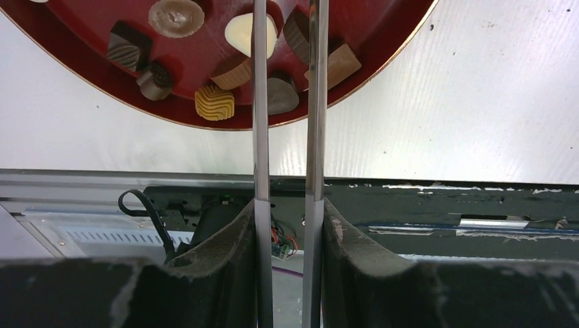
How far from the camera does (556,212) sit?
0.986 feet

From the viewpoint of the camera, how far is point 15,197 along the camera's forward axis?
14.65 inches

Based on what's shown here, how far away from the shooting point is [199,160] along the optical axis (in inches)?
12.00

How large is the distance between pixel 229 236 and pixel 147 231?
350 millimetres

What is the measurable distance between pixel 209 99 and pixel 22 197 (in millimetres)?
330

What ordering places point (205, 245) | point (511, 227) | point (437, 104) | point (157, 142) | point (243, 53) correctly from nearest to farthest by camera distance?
point (205, 245)
point (243, 53)
point (437, 104)
point (157, 142)
point (511, 227)

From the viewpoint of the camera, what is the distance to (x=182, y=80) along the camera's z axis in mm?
244

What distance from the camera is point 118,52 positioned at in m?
0.215

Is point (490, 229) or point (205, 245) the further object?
point (490, 229)

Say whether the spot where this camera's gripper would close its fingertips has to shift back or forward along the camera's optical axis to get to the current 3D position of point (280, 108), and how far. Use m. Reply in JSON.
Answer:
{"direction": "forward", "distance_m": 0.081}

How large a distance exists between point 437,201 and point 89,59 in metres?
0.340

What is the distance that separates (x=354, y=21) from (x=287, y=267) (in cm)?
32.0

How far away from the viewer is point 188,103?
251mm

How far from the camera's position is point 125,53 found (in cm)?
21.5

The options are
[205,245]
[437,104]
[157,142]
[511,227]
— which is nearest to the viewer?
[205,245]

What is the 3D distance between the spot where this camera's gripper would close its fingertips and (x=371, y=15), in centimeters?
14.0

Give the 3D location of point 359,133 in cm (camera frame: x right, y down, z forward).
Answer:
(5.9, -2.8, 26.5)

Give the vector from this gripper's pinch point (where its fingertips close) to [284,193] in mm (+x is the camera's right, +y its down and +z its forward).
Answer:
(-8, 11, 166)

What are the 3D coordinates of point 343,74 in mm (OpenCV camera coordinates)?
(35, -64, 211)

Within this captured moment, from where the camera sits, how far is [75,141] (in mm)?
303

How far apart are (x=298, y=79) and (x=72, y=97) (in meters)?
0.210

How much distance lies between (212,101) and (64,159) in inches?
8.59

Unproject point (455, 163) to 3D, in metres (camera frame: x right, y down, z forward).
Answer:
(0.151, -0.001, 0.275)

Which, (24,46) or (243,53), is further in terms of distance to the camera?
(24,46)

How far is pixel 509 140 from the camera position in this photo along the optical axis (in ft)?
0.832

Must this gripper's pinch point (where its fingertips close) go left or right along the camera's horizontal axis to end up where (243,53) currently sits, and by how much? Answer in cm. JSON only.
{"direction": "left", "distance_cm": 3.5}

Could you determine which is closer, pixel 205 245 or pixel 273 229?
pixel 205 245
